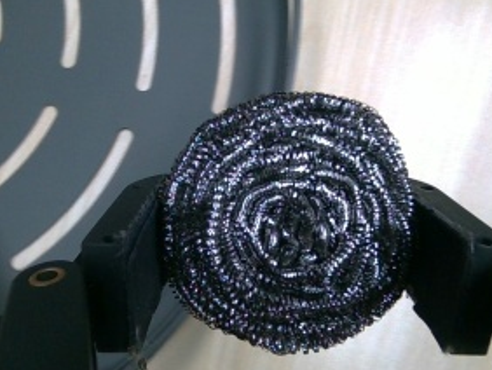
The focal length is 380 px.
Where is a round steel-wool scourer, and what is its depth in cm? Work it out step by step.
Location: (287, 192)
Edge pixels: (287, 93), (287, 353)
Size in pixels = 353 - 93 = 260 px
Real size ~ 5.5 cm
Depth = focal length * real size / size in pixels = 380 * 5.5 / 260 = 8.0 cm
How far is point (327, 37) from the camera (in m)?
0.197
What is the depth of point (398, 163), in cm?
8.1
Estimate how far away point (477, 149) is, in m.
0.194
